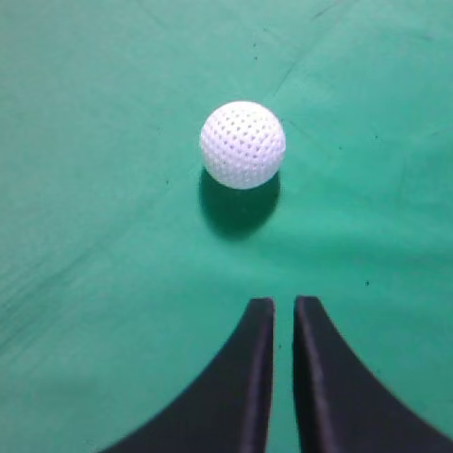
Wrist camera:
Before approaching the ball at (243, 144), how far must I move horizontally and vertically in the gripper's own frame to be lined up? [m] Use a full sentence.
To center the ball at (243, 144) on the tool axis, the gripper moves 0.017 meters left and 0.029 meters up.
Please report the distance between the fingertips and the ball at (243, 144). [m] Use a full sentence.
Measured from the fingertips, the ball at (243, 144) is 0.094 meters away.
